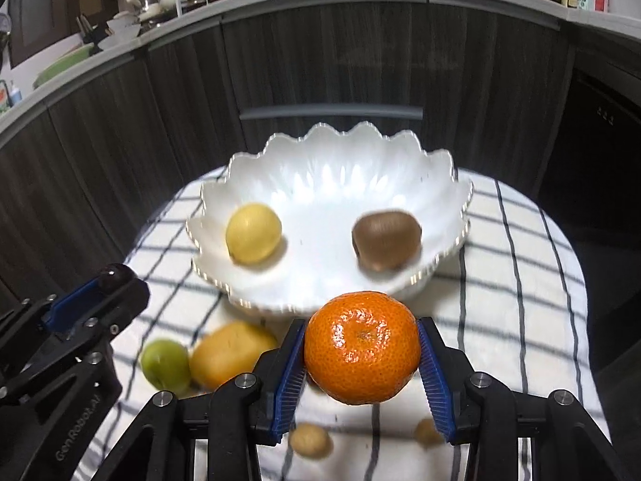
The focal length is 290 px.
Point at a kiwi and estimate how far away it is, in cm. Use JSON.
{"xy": [384, 237], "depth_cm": 24.6}
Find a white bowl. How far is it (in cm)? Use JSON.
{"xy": [321, 180], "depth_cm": 37.9}
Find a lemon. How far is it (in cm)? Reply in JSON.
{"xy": [253, 231], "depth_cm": 26.2}
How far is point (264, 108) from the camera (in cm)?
81.4
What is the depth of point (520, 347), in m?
0.220
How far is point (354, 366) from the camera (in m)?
0.091
